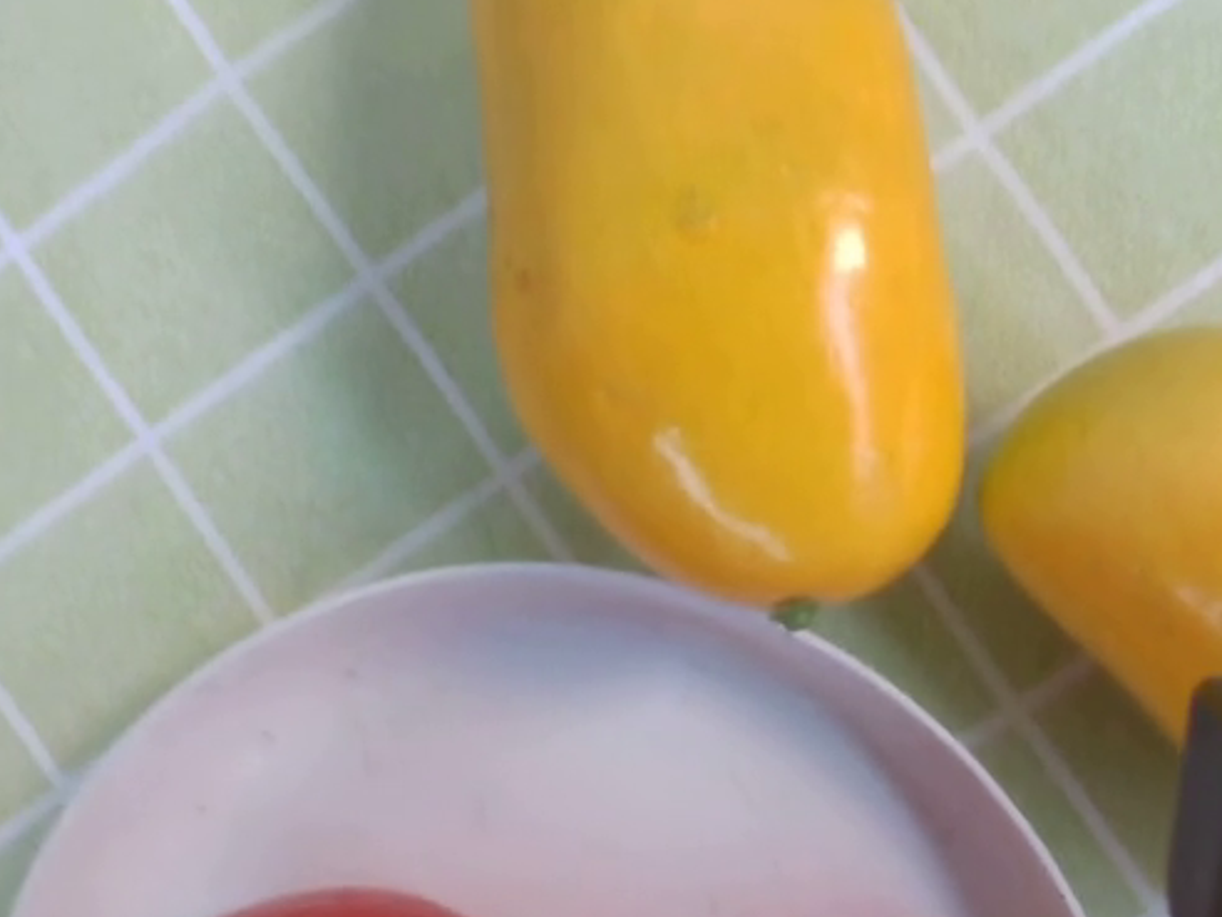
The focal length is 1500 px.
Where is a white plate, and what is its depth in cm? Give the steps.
Location: (649, 784)
Opposite edges: (68, 812), (1014, 812)
Apparent size = 1014 - 68 = 946 px
True size ≈ 15.3 cm
Distance from the camera = focal length · true size / apparent size = 1500 · 15.3 / 946 = 24.3 cm
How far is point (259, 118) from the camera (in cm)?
26.0
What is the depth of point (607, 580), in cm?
23.5
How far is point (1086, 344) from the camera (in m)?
0.245
